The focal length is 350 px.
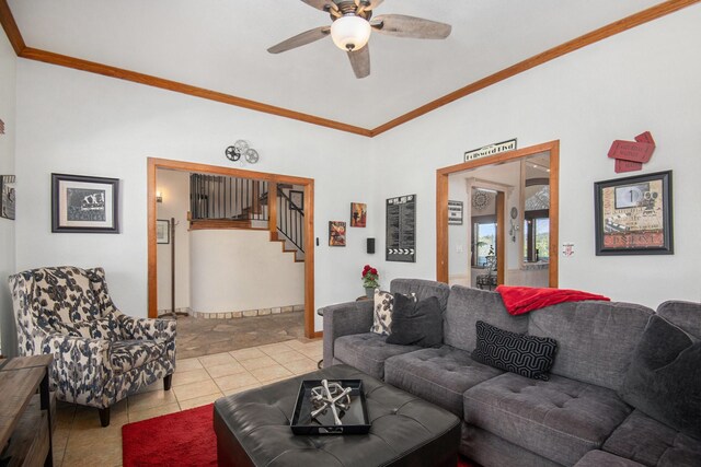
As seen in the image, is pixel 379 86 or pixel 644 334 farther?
pixel 379 86

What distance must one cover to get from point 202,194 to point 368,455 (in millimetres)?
7685

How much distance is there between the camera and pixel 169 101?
374cm

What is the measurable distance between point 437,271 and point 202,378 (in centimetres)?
279

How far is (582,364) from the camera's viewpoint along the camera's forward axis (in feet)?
6.46

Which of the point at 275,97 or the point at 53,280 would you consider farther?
the point at 275,97

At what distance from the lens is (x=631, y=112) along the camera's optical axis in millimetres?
2631

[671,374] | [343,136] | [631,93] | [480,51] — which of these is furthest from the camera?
[343,136]

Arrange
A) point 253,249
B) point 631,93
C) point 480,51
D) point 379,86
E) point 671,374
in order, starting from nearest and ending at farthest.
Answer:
1. point 671,374
2. point 631,93
3. point 480,51
4. point 379,86
5. point 253,249

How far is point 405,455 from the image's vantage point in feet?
4.46

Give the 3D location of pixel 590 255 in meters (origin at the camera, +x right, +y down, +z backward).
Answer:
(1.98, 0.18, -2.84)

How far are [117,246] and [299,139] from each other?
2468 millimetres

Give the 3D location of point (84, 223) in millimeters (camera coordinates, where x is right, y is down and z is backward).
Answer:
(-2525, -94, -3283)

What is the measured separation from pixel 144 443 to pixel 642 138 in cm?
403

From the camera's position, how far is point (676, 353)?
1.52 m

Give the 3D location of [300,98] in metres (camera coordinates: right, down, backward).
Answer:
(-0.60, -1.61, -4.13)

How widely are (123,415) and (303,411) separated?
5.91 ft

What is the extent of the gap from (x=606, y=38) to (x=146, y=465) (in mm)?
4400

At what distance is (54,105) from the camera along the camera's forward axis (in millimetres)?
3189

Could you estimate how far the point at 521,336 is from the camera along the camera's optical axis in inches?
86.5

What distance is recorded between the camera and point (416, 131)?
4.55 m

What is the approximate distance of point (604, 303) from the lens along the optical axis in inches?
79.7
